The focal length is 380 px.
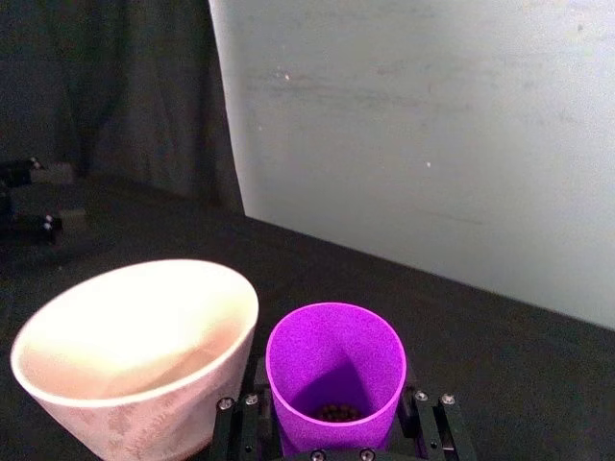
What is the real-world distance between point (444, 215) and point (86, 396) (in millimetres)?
616

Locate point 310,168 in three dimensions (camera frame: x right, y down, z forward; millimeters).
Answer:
(9, -139, 843)

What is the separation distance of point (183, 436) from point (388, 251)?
0.64m

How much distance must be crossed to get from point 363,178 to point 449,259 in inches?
9.06

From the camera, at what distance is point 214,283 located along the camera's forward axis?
27.8 centimetres

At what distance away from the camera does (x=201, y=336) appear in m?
0.29

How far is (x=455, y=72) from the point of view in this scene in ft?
1.98

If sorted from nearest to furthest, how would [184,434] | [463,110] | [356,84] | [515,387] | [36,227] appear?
[184,434] < [515,387] < [36,227] < [463,110] < [356,84]

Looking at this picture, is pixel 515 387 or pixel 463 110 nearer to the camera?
pixel 515 387

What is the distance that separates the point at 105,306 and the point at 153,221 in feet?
1.04

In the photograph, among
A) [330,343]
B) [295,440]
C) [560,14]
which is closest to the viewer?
[295,440]

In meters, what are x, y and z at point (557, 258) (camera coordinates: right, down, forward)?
(0.404, 0.045, 0.604)

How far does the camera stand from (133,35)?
76.9cm

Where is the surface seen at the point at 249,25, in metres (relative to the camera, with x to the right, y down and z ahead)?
(-0.125, -0.448, 0.819)

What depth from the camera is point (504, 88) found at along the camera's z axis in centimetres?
57.0

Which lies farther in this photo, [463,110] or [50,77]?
[50,77]

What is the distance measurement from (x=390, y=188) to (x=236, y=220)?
332mm

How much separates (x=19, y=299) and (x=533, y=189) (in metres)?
0.70

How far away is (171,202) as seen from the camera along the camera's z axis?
2.062ft

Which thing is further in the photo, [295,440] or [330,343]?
[330,343]

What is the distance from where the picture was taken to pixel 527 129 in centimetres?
56.9

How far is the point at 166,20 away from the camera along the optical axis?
77.7 centimetres

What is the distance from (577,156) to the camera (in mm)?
543
